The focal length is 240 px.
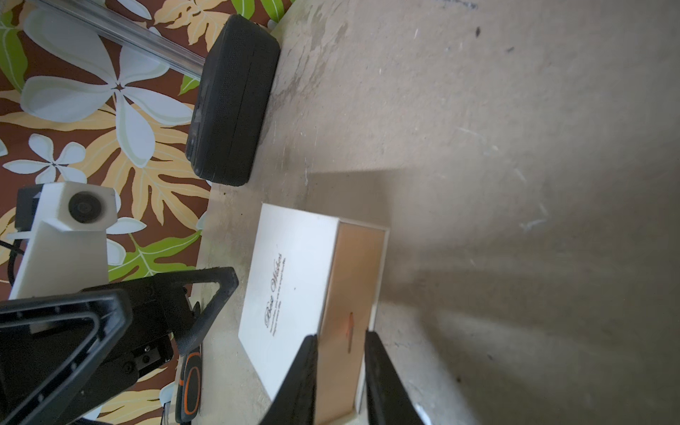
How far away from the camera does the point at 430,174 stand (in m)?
0.111

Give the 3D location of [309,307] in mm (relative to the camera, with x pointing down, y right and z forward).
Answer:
(40, -13, 108)

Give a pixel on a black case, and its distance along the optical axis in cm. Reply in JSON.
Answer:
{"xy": [236, 100], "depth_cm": 29.1}

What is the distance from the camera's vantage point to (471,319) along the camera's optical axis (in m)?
0.087

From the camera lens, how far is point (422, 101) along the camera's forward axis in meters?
0.122

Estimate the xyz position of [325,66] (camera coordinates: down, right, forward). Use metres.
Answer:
(-0.118, -0.011, 0.208)

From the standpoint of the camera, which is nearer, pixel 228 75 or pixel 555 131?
pixel 555 131

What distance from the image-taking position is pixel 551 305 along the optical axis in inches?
2.79

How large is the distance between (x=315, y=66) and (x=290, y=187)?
0.354 ft

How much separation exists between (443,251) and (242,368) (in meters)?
0.243

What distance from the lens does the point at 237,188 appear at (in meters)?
0.367

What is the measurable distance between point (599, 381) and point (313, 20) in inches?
11.97

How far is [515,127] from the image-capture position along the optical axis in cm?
8.7

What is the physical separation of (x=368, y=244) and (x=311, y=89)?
0.167m

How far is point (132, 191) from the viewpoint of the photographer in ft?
1.639

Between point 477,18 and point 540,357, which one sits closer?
point 540,357

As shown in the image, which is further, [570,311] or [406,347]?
[406,347]

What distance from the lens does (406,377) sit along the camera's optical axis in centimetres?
10.3
